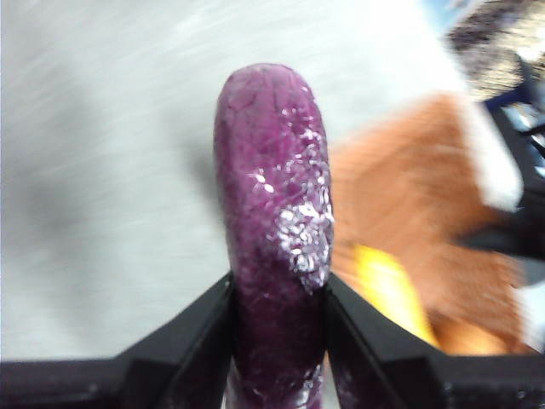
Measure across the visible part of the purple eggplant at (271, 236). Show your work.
Real span ≈ 3.1 cm
Edges: (227, 239), (332, 234)
Span in pixels = √((332 - 227)² + (239 - 234)²) = 105 px
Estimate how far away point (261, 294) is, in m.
0.11
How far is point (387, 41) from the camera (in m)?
0.65
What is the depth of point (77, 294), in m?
0.30
